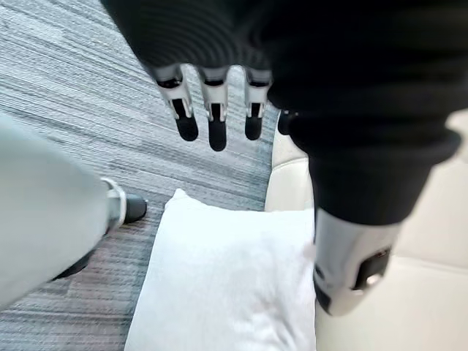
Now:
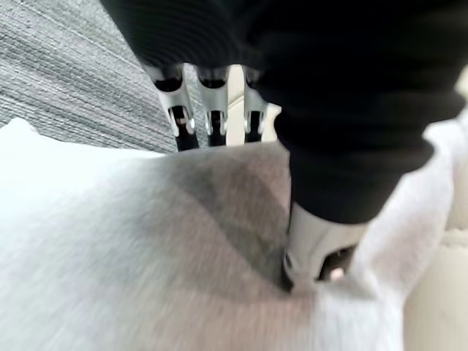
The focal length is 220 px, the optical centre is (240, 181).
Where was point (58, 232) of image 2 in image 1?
[223, 252]
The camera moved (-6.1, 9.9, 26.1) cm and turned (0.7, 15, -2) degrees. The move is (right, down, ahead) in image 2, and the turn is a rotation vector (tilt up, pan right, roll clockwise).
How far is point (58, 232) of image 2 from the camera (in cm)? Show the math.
Match in image 1: (223, 252)
Lens distortion: small
With the camera's turn undone = (223, 252) rotated by (-0.7, -15, 2) degrees = (159, 258)
Shift in x = 159 - 58 = 101 px
Pixels from centre = 159 - 240 = -81 px
Depth = (focal length × move right - pixels from centre × move ahead) / shift = (220 × (-6.1) - (-81) × 26.1) / 101 = (-1342 - (-2114.1)) / 101 = 772.1 / 101 = 7.6 cm
